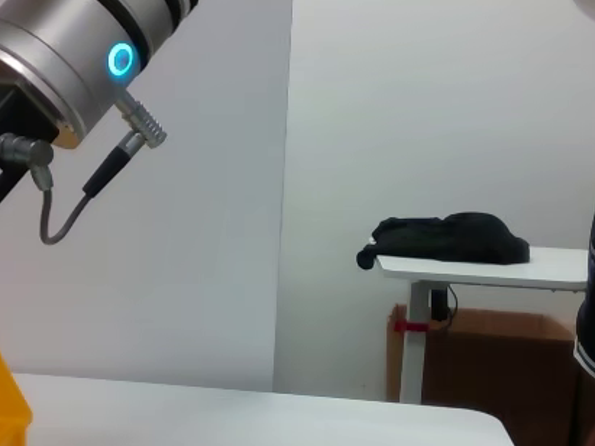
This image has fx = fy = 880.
### Say the depth of the spot at pixel (x=199, y=414).
about 0.72 m

### Can you tell me whether the spot at pixel (x=35, y=23) or the spot at pixel (x=566, y=15) is closer to the camera?
the spot at pixel (x=35, y=23)

### is the spot at pixel (x=309, y=55) further away than 1.1 m from cam
Answer yes or no.
yes

### For this image, determine the depth of the spot at pixel (x=135, y=219).
about 0.80 m

### Camera-to-spot at pixel (x=530, y=390) range?
about 2.51 m

